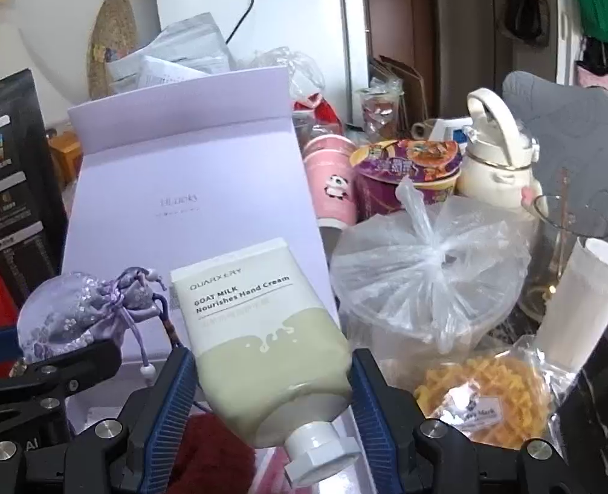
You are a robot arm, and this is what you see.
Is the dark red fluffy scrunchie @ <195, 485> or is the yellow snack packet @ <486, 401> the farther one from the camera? The farther one is the yellow snack packet.
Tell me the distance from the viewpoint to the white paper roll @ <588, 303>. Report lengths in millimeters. It's 209 millimeters away.
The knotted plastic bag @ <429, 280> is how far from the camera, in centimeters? Somewhere near 24 centimeters.
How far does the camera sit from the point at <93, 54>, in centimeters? It's 42 centimeters away.
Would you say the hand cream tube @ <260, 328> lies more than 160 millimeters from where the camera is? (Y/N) N.
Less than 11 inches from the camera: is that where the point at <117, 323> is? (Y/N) Y.
